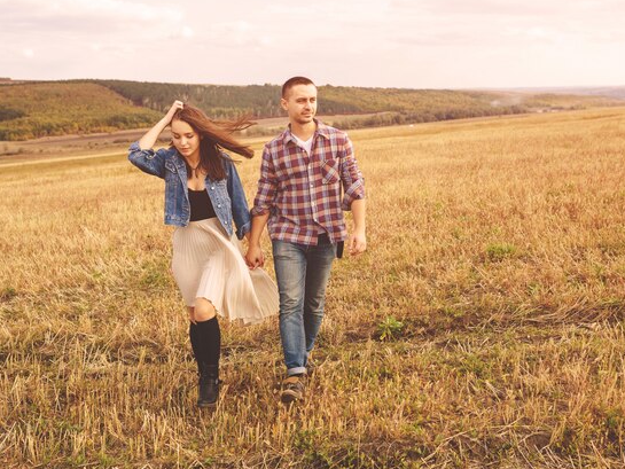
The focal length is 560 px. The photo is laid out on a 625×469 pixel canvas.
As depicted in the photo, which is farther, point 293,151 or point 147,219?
point 147,219

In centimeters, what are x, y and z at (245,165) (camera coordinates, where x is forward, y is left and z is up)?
(2742, 327, 338)

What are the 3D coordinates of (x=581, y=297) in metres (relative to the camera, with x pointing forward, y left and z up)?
(5.80, -2.75, -0.64)

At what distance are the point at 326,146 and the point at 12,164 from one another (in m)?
63.9

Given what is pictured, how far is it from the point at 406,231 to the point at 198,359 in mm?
5784

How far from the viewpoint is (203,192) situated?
4.24 metres

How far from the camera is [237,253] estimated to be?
168 inches

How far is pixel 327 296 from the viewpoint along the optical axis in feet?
21.5

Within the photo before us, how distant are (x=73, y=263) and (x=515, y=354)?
6954 millimetres

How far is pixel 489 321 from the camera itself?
220 inches

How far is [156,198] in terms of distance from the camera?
16269 millimetres

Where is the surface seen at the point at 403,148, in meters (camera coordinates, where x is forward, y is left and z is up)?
(31.78, -5.11, 4.86)

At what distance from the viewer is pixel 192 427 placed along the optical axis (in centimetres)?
394

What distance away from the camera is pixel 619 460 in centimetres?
328

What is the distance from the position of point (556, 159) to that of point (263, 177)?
53.9 feet

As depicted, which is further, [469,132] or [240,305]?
[469,132]

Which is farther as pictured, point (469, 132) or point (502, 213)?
point (469, 132)

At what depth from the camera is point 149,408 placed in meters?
4.24

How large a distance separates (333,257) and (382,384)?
1057 mm

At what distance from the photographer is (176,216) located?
4160 millimetres

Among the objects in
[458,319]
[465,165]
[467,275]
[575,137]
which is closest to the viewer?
[458,319]

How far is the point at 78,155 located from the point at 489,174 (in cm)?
6822

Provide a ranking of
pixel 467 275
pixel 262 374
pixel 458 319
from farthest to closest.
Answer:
pixel 467 275 > pixel 458 319 > pixel 262 374
